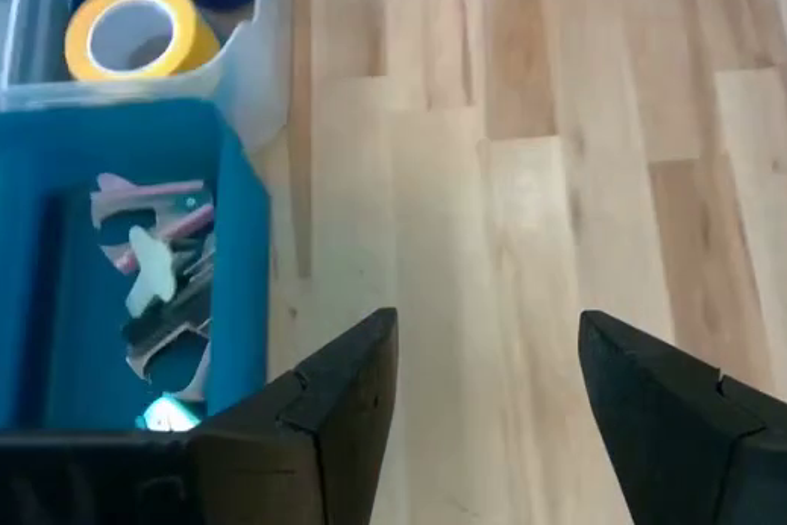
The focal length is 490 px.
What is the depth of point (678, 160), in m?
0.259
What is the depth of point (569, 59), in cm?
27.4
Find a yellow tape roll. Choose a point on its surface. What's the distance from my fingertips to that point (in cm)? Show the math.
Where the fingertips would meet: pixel (493, 342), depth ≈ 11.0 cm
Yellow tape roll: pixel (138, 32), depth ≈ 23.2 cm
Ahead = object depth - fingertip depth = 23.2 - 11.0 = 12.2 cm
Right of the fingertips ≈ -15.8 cm
Down from the fingertips ≈ -12.6 cm
Total distance = √(ahead² + right² + down²) = √(12.2² + (-15.8)² + (-12.6)²) = 23.6 cm
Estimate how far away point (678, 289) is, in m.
0.244
